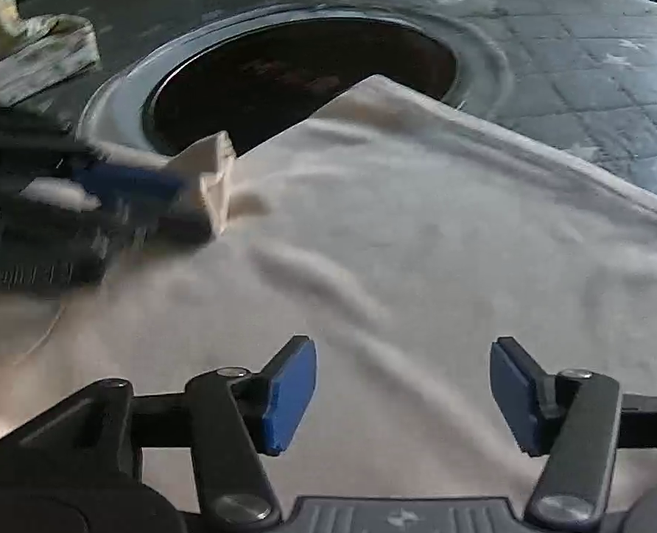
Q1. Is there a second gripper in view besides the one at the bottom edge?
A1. Yes, at the left.

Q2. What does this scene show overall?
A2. A pale beige cloth is spread over a dark grey surface with a quilted-looking pattern, near a round dark object with a grey rim. A black gripper with blue pads is in the foreground, and another black and blue gripper is at the left by the cloth. Part of another piece of patterned fabric is visible in the top left corner.

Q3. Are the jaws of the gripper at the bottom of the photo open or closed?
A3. They are open, with a wide gap between them.

Q4. how far behind the quilted table at x=623, y=59, depth-wise, is the spot at x=198, y=57? Use cm.
A4. 7.2 cm

